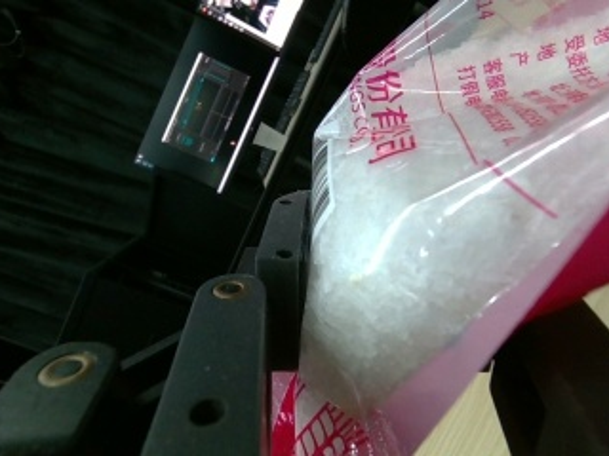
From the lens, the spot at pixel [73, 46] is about 6.3 ft away.
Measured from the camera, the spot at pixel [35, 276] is 6.9 ft away.
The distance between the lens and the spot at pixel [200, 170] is 5.6 ft.
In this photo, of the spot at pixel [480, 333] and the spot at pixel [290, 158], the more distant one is the spot at pixel [290, 158].
